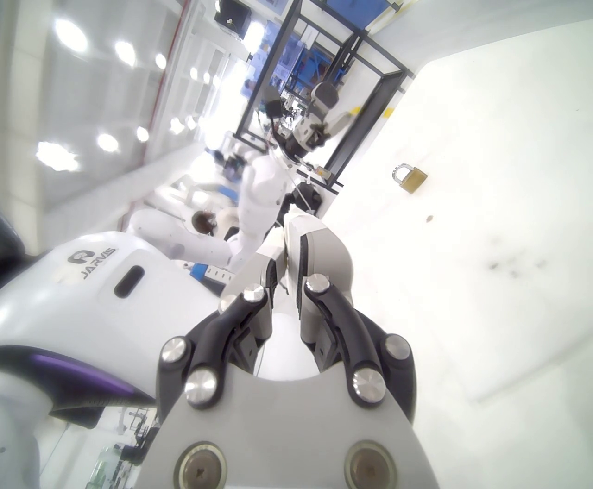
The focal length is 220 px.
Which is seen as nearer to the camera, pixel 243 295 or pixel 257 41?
pixel 243 295

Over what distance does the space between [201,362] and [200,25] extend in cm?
600.7

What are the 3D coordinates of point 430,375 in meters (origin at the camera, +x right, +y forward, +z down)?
(0.175, 0.267, 0.176)

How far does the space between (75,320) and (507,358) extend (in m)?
0.510

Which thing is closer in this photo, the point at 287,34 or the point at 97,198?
the point at 287,34

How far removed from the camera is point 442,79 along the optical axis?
502mm

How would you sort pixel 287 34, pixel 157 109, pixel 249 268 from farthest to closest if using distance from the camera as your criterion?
pixel 157 109
pixel 287 34
pixel 249 268

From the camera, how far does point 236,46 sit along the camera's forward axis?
14.081 ft

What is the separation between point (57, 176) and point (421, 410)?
501.2 centimetres

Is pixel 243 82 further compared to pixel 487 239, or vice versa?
pixel 243 82

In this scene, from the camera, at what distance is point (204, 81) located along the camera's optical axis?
4.950 meters

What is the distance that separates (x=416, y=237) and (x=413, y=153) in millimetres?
230

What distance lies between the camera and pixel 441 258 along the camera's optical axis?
325mm

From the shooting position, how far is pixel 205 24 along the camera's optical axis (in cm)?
404.8

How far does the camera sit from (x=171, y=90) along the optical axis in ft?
14.618

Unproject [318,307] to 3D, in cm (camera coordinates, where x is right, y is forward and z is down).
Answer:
(1.0, 8.5, 2.8)

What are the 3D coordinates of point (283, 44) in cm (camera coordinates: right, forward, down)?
(-4.5, 121.0, -107.9)

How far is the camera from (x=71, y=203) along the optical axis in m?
3.637

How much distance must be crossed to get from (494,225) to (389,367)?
315 mm

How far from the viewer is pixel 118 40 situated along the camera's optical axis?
3085 mm

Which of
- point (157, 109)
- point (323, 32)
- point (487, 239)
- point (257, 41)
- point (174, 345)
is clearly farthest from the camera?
point (157, 109)

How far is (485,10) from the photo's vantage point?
1.397 metres

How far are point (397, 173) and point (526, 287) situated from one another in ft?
1.219
